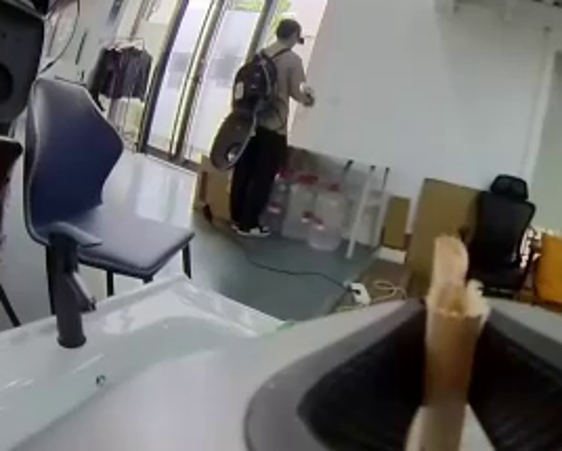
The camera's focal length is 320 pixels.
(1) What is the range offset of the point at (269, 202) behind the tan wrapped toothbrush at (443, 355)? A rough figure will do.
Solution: roughly 2.7 meters
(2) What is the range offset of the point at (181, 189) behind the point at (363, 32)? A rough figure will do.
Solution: roughly 0.8 meters
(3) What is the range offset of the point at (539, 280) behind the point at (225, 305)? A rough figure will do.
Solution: roughly 1.0 meters
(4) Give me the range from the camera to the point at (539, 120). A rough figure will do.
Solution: roughly 2.0 meters
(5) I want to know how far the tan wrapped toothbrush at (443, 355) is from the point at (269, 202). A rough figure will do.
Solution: roughly 2.7 meters
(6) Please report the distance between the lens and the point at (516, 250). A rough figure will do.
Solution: roughly 2.1 meters
